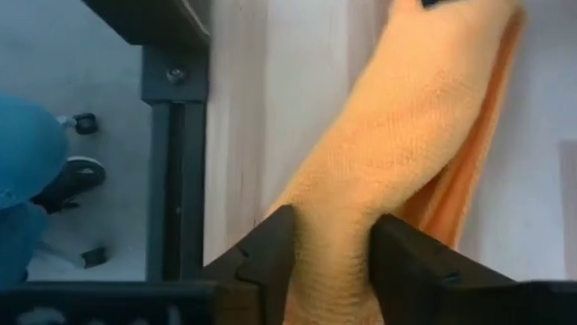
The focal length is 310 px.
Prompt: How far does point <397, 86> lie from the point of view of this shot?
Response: Somewhere near 4.0 inches.

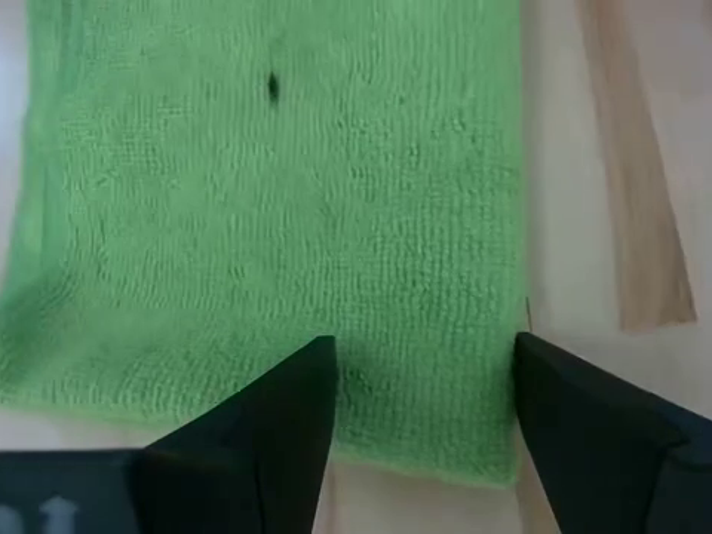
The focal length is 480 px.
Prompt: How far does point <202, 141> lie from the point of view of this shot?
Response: Somewhere near 5.4 inches.

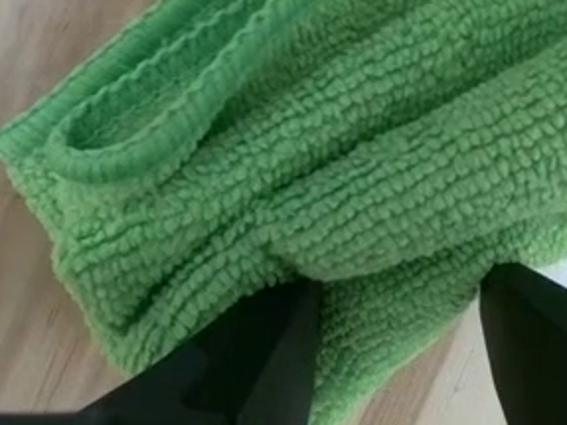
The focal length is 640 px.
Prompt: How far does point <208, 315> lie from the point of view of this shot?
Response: Somewhere near 3.5 inches.

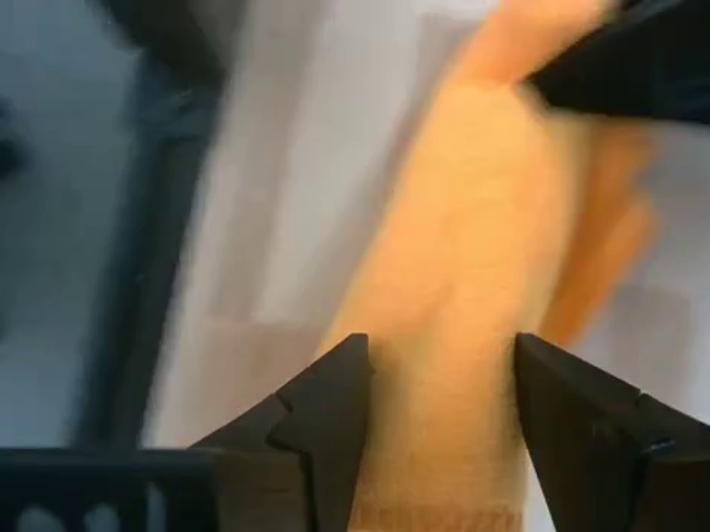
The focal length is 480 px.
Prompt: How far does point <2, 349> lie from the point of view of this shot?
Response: Somewhere near 5.6 inches.

